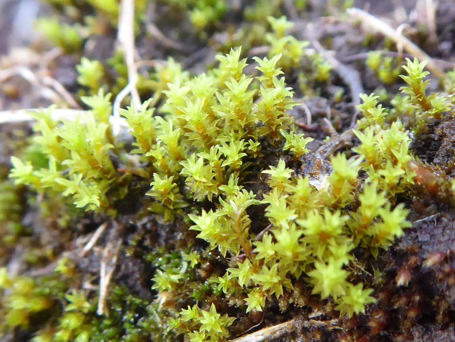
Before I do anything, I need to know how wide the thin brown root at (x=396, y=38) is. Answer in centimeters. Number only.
0.1
